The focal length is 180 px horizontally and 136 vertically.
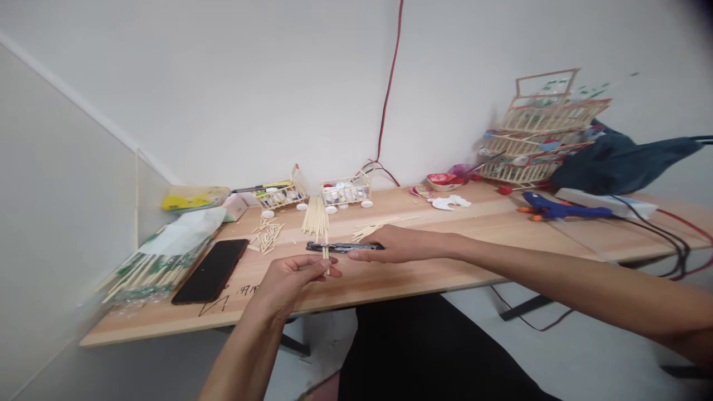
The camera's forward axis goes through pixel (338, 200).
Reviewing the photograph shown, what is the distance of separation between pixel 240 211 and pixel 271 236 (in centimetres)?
17.6

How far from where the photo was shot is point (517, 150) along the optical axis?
0.448 m

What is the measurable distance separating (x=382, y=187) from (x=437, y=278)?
14.55 inches

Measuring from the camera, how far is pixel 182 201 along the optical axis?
1.495 feet

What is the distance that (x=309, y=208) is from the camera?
513 millimetres

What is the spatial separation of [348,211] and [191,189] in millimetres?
445

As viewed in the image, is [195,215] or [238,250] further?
[195,215]

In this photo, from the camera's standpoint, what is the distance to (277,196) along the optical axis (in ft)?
1.544

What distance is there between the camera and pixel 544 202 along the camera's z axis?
394 millimetres

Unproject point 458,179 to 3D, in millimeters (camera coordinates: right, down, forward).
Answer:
(360, -84, 529)

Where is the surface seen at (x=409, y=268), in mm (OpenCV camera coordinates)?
(127, 159, 313)

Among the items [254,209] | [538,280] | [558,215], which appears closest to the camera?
[538,280]

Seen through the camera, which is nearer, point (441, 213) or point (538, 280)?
point (538, 280)

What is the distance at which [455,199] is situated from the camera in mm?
481

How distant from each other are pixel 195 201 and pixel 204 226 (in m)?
0.092

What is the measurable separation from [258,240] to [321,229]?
0.501 feet

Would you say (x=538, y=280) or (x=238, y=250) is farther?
(x=238, y=250)

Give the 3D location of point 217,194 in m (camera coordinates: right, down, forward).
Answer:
(-0.325, -0.021, 0.476)

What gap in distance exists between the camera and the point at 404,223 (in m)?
0.428

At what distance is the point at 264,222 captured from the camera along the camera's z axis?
1.587 ft

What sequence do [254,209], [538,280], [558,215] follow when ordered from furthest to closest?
[254,209], [558,215], [538,280]

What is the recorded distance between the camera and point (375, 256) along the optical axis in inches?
9.53

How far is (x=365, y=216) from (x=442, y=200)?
22.0 centimetres
